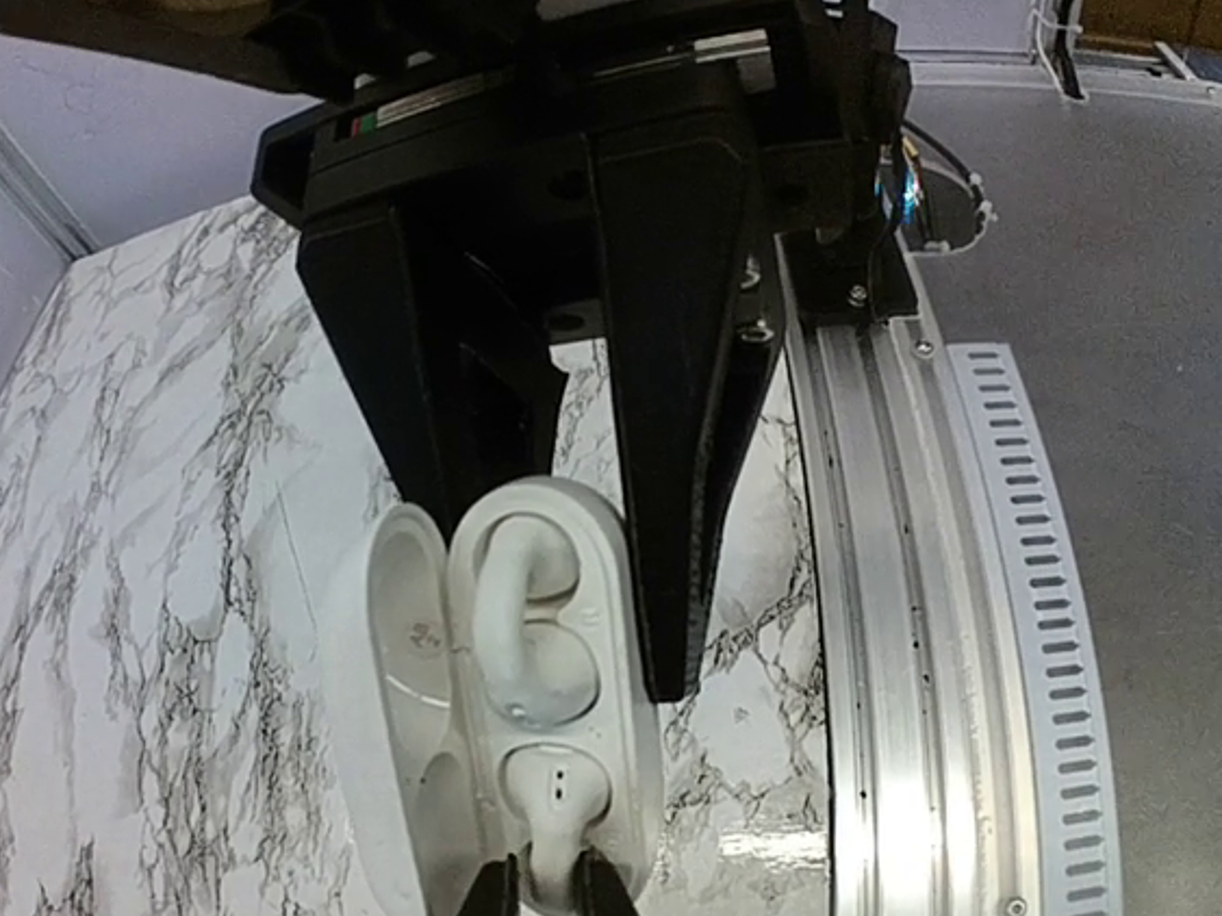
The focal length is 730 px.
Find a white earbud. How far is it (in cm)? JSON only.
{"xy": [539, 669], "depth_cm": 9.2}
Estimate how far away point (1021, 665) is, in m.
0.264
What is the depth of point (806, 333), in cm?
37.1
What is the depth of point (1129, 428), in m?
0.294
